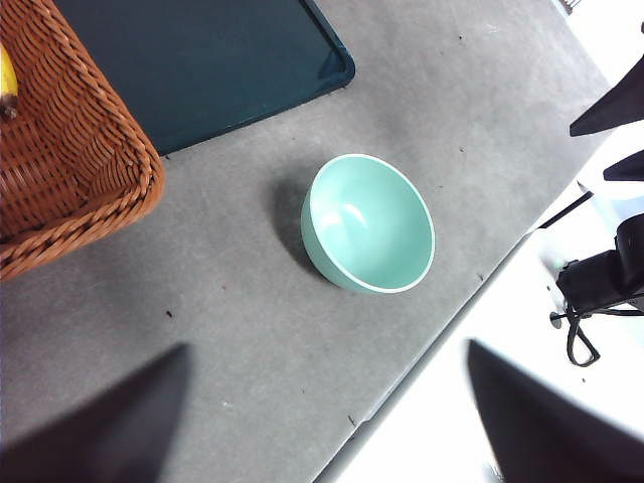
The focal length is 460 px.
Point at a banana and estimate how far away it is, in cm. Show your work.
Location: (10, 83)
Endpoints: (9, 56), (9, 119)
Span in pixels = 119 − 56 = 63 px
Actual span ≈ 3.9 cm
Depth = focal length × actual span / span in pixels = 460 × 3.9 / 63 = 28.5 cm
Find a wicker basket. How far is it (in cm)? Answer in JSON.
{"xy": [82, 170], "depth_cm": 29.8}
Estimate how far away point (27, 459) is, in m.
0.071
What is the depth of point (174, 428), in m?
0.108
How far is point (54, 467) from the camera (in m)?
0.070
